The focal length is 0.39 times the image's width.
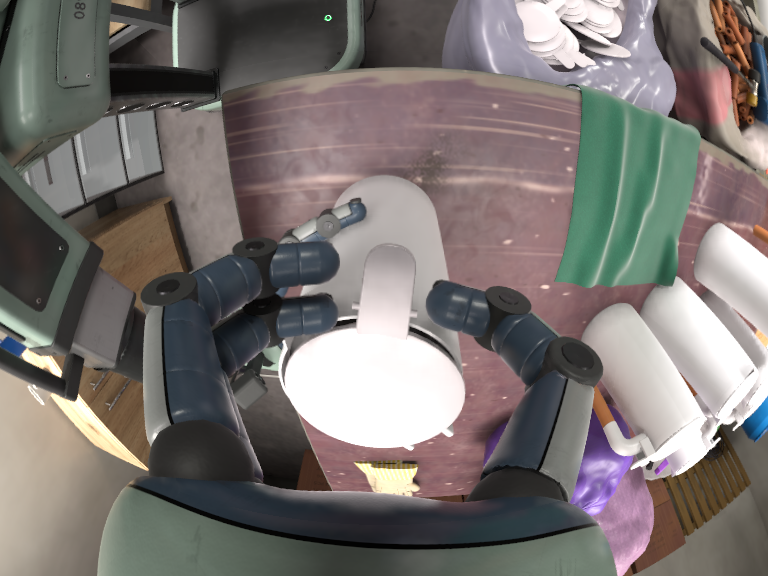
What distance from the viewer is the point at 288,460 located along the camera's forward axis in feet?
6.991

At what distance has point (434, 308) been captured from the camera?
10.7 cm

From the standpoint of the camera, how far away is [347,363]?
0.454ft

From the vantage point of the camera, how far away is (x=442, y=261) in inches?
8.61

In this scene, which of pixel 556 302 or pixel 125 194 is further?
pixel 125 194

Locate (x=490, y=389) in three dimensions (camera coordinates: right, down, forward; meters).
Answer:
(0.199, 0.190, 0.518)

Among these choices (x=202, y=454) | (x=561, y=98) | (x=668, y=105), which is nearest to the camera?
(x=202, y=454)

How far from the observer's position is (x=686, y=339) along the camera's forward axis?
0.302 m

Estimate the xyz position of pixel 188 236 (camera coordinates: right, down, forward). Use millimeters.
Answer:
(-861, -227, 1123)

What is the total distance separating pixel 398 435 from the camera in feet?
0.539

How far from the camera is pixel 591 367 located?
7.2 cm

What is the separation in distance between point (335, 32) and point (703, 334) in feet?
3.179

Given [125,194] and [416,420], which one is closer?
[416,420]

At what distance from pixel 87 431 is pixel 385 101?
1.485 m

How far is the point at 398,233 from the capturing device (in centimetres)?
20.1

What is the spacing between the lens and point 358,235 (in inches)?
7.77

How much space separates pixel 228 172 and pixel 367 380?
1132mm

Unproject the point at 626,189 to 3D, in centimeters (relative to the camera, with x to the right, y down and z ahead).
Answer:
(34.0, -13.8, 31.1)

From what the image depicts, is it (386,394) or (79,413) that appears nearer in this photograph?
(386,394)

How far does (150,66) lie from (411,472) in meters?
1.104

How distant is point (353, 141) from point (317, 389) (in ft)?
0.888

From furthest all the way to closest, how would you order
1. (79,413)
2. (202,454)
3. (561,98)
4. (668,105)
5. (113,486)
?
(113,486)
(79,413)
(668,105)
(561,98)
(202,454)

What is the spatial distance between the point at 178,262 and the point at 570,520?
140.1 cm
